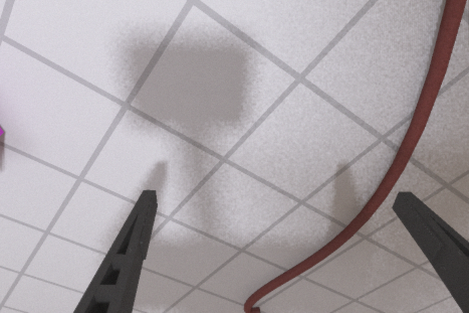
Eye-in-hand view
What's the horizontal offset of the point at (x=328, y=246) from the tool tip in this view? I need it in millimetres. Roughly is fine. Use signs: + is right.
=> +54
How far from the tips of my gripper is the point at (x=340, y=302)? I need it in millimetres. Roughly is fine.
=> 197
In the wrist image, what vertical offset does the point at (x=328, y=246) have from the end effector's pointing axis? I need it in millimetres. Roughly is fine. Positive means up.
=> -90
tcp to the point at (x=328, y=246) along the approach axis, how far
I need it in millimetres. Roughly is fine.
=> 50
